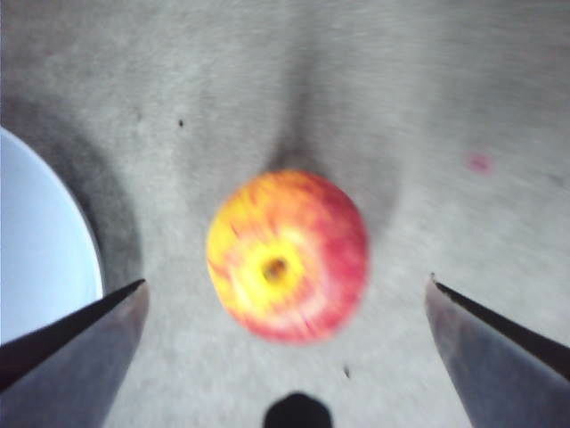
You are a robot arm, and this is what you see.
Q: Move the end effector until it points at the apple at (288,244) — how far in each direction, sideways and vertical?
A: 1 mm to the left; 3 mm up
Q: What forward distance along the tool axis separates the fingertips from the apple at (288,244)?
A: around 28 mm
